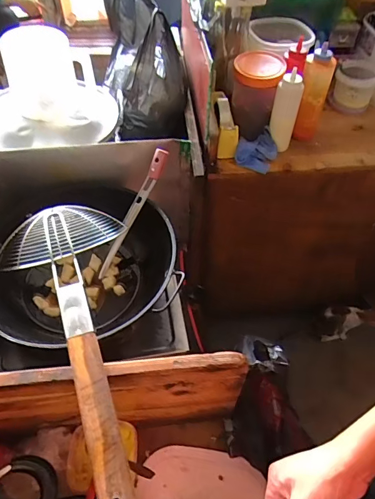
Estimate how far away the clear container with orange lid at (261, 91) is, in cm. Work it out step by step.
Edges: (266, 51), (240, 136)
Real size ~ 22.5 cm
Size in the image = sqrt((266 - 240)**2 + (136 - 51)**2) = 89 px
Focal length ~ 390 px
Distance = focal length * real size / size in the image = 390 * 22.5 / 89 = 98.6 cm
